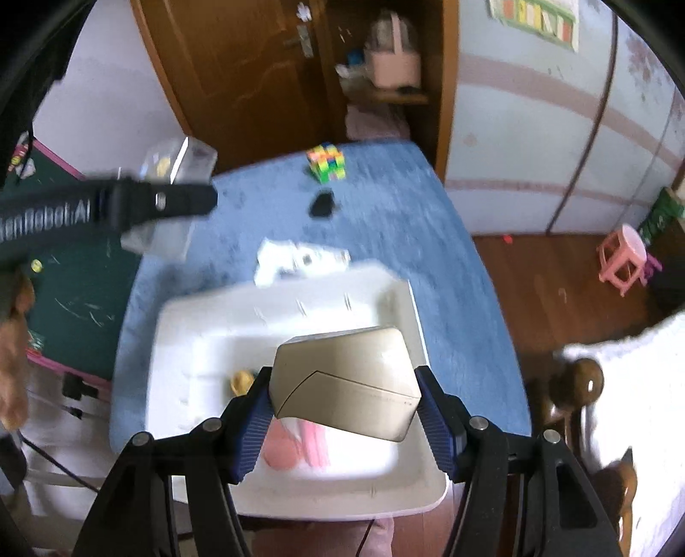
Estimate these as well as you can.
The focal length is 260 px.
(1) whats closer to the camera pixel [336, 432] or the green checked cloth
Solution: green checked cloth not found
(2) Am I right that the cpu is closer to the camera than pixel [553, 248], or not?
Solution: not in the image
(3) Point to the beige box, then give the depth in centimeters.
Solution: [347, 381], 9.3 cm
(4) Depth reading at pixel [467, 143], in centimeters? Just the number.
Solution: 74.6
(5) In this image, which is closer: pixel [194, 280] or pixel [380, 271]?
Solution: pixel [380, 271]
